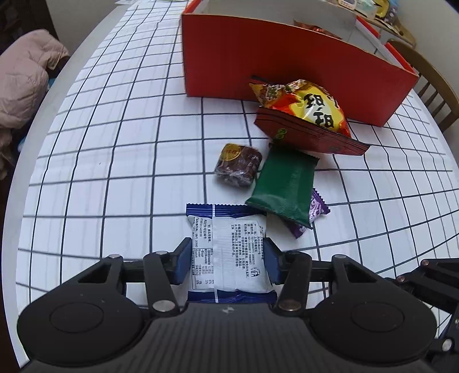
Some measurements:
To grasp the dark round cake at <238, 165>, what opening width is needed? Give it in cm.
~3 cm.

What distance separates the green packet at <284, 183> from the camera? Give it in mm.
~170 mm.

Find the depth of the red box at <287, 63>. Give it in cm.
~18 cm.

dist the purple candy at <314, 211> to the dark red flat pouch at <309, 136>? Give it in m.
~0.06 m.

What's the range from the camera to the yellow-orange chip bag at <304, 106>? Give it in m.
~0.17 m.

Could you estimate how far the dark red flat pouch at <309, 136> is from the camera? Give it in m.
~0.17 m.

